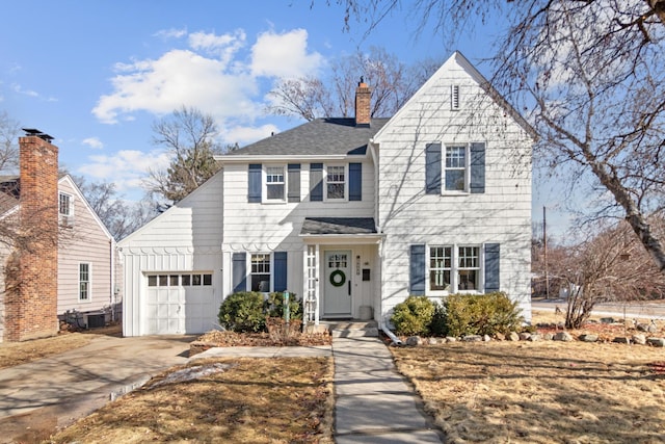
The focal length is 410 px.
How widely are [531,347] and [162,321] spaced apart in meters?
11.5

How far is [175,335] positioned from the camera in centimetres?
1407

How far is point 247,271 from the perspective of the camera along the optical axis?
44.1 feet

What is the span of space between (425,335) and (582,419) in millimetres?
6302

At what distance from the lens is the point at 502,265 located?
483 inches

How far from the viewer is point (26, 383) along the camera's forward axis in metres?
8.55

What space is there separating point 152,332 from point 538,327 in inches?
504

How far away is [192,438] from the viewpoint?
16.3ft

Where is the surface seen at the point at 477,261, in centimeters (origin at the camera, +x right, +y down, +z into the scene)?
(434, 118, 1241)

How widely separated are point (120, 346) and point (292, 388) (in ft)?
25.7

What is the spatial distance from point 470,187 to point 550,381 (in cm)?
657

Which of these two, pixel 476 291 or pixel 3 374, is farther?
pixel 476 291

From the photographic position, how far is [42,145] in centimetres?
1452

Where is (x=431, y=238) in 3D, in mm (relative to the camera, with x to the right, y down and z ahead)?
(2956, 495, 12359)

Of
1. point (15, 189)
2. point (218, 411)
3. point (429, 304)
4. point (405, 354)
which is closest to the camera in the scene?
point (218, 411)

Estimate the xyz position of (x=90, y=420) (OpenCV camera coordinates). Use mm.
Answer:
(-3380, 2777, 5805)

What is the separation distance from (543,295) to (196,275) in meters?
31.6

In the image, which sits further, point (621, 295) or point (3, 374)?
point (621, 295)

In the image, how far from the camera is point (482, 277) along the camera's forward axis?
12.2 meters

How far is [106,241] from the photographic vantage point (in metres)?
20.2

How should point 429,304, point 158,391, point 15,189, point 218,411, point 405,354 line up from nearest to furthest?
point 218,411 → point 158,391 → point 405,354 → point 429,304 → point 15,189

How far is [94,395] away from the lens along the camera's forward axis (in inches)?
297
